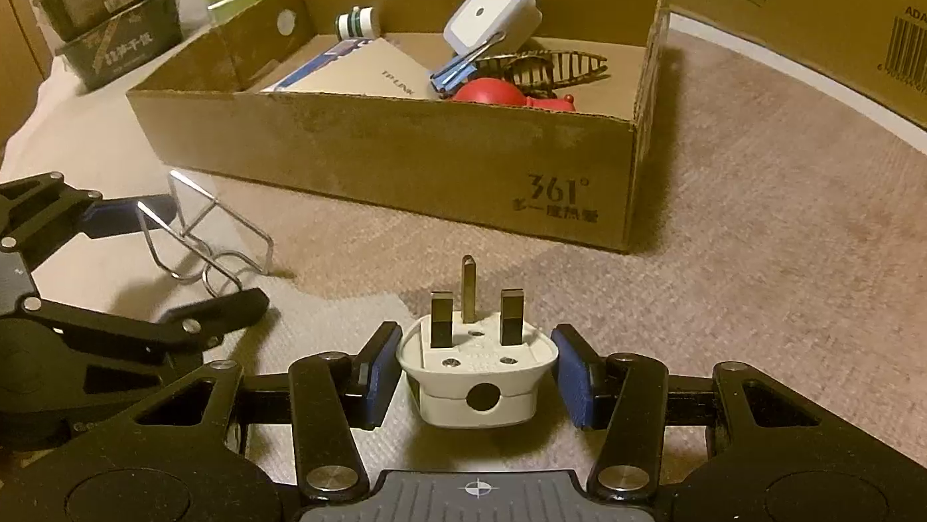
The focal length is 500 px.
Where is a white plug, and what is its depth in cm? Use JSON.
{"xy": [472, 369], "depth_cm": 11.9}
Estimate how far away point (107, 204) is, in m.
0.19
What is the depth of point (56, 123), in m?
0.47
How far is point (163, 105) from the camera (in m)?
0.27
